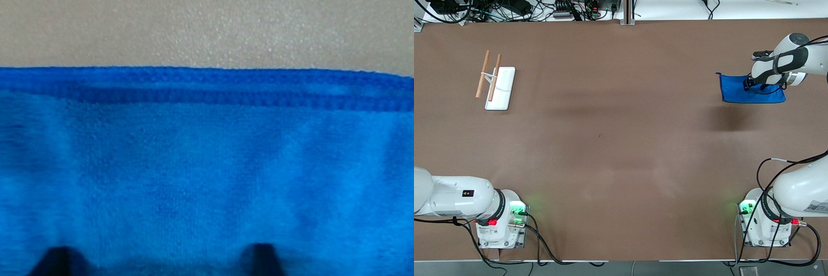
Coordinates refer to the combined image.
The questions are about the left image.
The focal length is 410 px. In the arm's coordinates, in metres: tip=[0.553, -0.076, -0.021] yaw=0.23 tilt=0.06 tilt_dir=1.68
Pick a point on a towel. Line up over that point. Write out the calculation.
Towel: pixel (186, 174)
Going straight down, the gripper lands at: (161, 260)
Gap right in the picture ≈ 0.009 m
Gap up in the picture ≈ 0.039 m
Picture right, in the arm's axes = (cos(yaw), sin(yaw)) = (cos(0.23), sin(0.23)) = (0.974, 0.228)
Picture up, in the arm's axes = (-sin(yaw), cos(yaw)) = (-0.228, 0.974)
Move = gap right × picture right + gap up × picture up = 0.009 × (0.974, 0.228) + 0.039 × (-0.228, 0.974) = (0.000, 0.040) m
Target = tip + move = (0.553, -0.076) + (0.000, 0.040) = (0.553, -0.036) m
Distance to move = √(0.000² + 0.040²) = 0.040 m
Lined up already (within 0.02 m)? 0.040 ≥ 0.02, so no
